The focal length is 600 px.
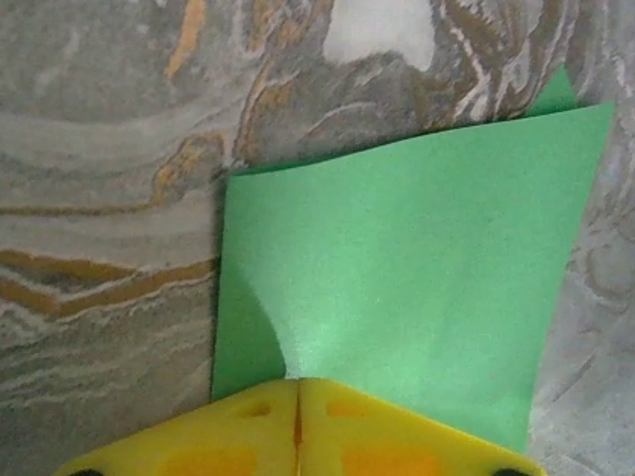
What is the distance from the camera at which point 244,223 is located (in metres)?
0.074

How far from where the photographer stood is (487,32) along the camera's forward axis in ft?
0.303

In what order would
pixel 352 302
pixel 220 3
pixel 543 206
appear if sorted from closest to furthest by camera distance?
1. pixel 220 3
2. pixel 352 302
3. pixel 543 206

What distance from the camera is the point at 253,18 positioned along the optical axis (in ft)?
0.209

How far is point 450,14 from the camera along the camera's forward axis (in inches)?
3.35

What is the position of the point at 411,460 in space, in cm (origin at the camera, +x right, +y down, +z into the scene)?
(1.1, 2.6, 7.4)

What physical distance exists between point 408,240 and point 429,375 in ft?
0.115

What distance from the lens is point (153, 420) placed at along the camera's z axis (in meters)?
0.078

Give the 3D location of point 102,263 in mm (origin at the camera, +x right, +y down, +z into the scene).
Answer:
(-23, 3, 64)

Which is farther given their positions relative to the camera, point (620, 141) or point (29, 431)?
point (620, 141)

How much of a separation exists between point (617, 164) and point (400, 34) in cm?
9.2

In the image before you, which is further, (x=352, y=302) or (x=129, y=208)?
(x=352, y=302)

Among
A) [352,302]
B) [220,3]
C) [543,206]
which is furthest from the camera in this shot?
[543,206]

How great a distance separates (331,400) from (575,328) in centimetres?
11.1

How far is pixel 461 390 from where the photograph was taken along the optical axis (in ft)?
0.435

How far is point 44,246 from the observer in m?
0.059

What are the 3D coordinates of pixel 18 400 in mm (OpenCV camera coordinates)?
(-32, 18, 64)

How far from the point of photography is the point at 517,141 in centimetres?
10.9

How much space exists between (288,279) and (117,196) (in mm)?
29

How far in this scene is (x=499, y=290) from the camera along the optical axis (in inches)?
4.96

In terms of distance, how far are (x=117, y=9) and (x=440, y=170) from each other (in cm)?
5.9

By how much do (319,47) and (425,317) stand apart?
0.189 feet

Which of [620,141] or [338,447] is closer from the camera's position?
[338,447]
